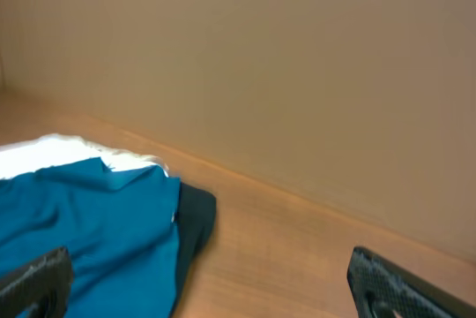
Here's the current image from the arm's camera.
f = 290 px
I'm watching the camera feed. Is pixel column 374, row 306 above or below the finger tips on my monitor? In the shot, pixel column 374, row 306 is below the finger tips.
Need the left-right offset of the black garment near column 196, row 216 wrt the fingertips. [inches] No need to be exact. About 1 in to the left, I think.
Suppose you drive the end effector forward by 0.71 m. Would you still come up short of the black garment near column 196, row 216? no
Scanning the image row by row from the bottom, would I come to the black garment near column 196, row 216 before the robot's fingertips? No.
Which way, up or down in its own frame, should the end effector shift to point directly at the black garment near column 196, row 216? Move down.
